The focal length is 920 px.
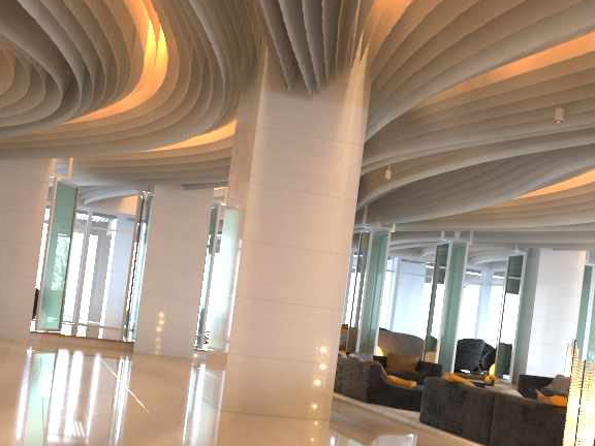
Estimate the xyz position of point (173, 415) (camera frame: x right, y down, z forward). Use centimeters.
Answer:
(-122, 189, 888)

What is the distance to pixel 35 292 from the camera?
20.1 metres

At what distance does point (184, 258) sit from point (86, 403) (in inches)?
411

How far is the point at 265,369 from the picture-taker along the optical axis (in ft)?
32.7

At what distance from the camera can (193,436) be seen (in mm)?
7614

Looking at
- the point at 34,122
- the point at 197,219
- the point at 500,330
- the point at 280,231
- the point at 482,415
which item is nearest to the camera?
the point at 482,415

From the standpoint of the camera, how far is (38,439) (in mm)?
6519

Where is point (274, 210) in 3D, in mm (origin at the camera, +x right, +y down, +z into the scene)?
(-253, -136, 10121)

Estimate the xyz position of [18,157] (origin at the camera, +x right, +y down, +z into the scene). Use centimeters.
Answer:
(-539, -125, 1809)

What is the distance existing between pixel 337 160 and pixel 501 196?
6084 millimetres

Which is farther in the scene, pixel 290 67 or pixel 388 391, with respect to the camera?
pixel 388 391

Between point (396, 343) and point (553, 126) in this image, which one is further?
point (396, 343)

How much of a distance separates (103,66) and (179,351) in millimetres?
9598

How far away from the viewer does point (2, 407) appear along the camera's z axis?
26.3 feet

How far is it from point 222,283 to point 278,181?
145cm

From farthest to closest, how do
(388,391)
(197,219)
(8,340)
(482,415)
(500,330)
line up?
1. (500,330)
2. (197,219)
3. (8,340)
4. (388,391)
5. (482,415)

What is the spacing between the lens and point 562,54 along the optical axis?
9080 millimetres

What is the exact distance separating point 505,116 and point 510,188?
4.28 m

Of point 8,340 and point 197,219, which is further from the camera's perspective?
point 197,219

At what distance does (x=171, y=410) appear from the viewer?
9318 mm

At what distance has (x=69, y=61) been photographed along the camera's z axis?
10094mm

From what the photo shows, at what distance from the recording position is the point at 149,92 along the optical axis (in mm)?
13221

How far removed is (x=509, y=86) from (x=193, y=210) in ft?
34.8
